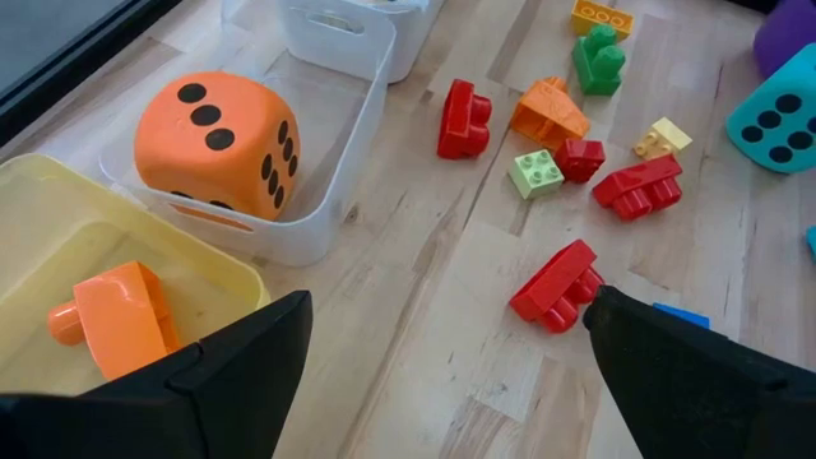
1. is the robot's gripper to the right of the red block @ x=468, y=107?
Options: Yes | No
No
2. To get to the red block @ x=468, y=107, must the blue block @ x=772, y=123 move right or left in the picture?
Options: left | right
left
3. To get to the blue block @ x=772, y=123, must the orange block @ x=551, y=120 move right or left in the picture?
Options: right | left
right
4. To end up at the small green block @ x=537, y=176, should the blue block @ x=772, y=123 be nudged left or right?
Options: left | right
left
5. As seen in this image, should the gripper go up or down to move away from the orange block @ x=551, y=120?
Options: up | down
down
